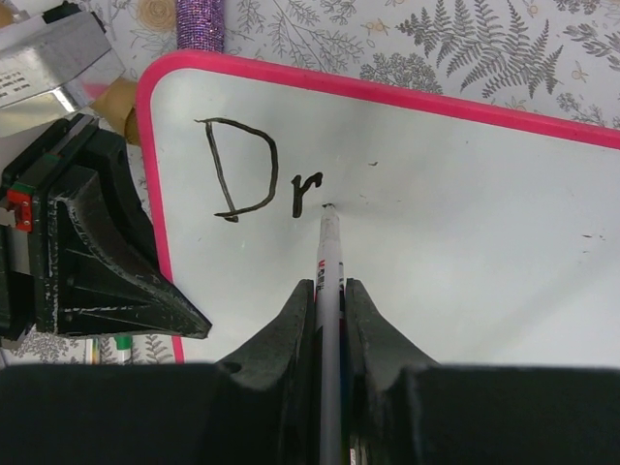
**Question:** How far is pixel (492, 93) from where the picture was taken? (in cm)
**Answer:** 37.6 cm.

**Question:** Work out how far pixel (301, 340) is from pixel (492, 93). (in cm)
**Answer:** 36.4 cm.

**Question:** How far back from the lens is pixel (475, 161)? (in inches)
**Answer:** 6.6 in.

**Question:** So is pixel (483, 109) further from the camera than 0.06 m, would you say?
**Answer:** Yes.

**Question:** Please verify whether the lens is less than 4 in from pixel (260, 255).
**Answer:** No.

